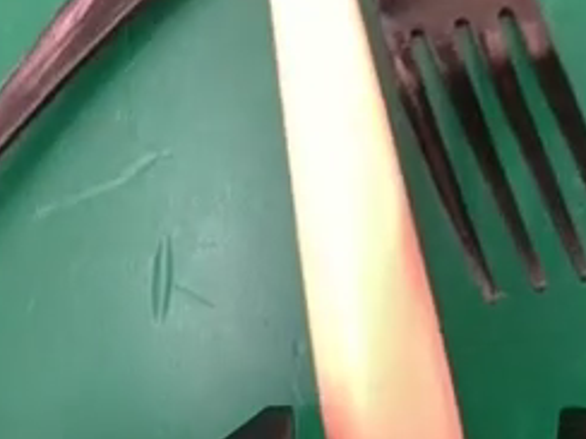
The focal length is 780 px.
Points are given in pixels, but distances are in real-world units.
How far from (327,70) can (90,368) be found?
59 millimetres

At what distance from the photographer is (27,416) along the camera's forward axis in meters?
0.123

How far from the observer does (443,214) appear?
0.120m

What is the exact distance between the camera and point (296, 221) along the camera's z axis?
0.403 ft

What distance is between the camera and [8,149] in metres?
0.129

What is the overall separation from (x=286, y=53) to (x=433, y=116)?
0.95 inches

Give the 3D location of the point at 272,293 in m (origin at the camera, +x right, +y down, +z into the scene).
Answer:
(-0.003, 0.012, 0.122)

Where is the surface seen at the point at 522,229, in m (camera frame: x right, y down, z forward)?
(0.036, 0.002, 0.119)

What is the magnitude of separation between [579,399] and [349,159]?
1.99 inches

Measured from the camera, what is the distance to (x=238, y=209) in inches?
4.90

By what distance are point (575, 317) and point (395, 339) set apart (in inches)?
1.19

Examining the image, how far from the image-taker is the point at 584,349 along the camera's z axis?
11.5 centimetres

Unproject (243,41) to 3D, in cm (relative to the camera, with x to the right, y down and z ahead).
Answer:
(-0.7, -2.8, 12.8)

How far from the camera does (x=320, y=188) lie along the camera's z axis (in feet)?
0.370

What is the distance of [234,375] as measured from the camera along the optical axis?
0.120 meters

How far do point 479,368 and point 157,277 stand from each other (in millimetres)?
52

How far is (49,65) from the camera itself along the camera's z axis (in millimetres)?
129
